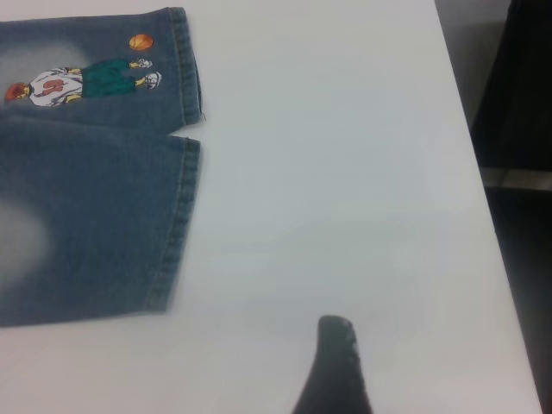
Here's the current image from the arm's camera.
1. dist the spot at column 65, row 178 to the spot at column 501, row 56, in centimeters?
About 69.5 centimeters.
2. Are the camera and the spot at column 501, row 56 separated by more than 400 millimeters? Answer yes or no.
Yes
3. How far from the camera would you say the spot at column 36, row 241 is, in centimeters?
The depth is 47.5 centimeters.
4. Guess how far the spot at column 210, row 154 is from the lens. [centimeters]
The camera is 52.7 centimeters from the spot at column 210, row 154.
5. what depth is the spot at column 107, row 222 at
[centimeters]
I'd say 48.4 centimeters.
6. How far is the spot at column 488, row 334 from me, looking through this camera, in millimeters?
Looks like 423 millimeters.
